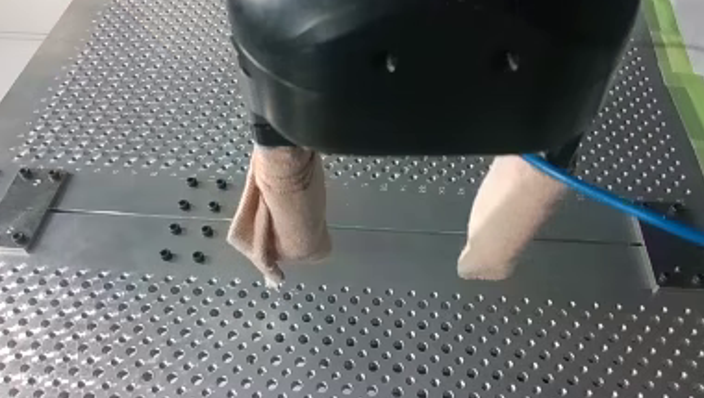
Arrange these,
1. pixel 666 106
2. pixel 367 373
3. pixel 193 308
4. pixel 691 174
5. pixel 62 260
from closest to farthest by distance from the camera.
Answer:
1. pixel 367 373
2. pixel 193 308
3. pixel 62 260
4. pixel 691 174
5. pixel 666 106

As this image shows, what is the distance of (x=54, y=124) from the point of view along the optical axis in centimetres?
64.4

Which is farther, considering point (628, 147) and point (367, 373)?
point (628, 147)

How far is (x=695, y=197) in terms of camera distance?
0.562 m

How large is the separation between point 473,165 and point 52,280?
1.377 feet

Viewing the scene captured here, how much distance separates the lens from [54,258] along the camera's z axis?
52.8 cm

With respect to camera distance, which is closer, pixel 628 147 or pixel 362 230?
pixel 362 230

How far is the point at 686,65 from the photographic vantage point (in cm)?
69.8

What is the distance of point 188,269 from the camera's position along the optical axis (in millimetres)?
518

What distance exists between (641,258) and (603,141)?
153 millimetres

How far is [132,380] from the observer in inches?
17.83

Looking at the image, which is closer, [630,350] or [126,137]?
[630,350]

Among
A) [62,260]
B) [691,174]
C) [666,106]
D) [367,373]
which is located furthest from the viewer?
[666,106]

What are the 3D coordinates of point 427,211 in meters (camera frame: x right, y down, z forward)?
(0.075, 0.013, 0.557)

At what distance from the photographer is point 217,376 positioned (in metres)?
0.453

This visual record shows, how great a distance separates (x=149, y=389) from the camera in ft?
1.468

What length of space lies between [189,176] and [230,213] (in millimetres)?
69

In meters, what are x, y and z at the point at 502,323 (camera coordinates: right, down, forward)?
(0.130, 0.107, 0.478)

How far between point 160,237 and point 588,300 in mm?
397

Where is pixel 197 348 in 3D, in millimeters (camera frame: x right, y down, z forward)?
(-128, 124, 469)

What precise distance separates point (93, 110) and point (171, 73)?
0.330ft

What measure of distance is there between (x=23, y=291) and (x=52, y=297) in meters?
0.029

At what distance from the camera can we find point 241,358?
0.462 metres
